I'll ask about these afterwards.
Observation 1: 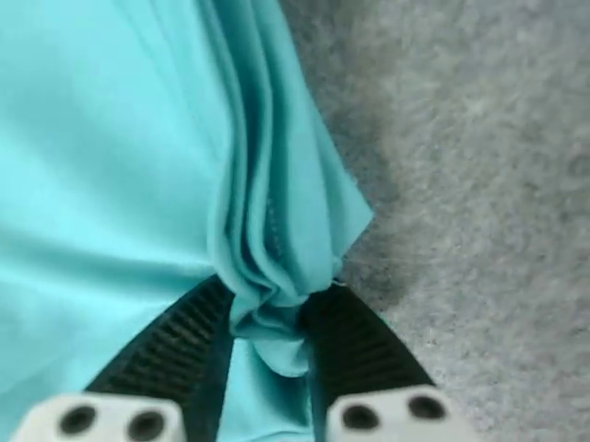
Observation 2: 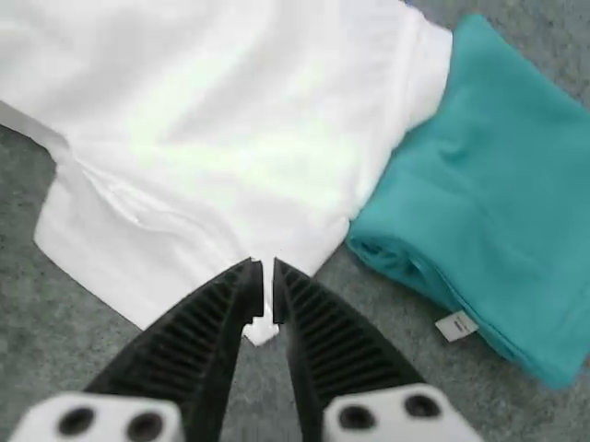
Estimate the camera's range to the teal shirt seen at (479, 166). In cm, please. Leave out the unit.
23.2
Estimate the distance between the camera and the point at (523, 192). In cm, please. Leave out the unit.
24.1
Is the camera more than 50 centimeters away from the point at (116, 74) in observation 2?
no
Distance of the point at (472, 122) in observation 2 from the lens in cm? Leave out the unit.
23.3
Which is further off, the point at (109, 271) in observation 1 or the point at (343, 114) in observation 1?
point at (109, 271) in observation 1
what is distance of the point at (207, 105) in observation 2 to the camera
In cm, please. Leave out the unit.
21.3
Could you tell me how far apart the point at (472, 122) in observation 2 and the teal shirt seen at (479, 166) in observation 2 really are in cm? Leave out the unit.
2.5
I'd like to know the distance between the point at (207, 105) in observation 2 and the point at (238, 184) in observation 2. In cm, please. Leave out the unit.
4.3
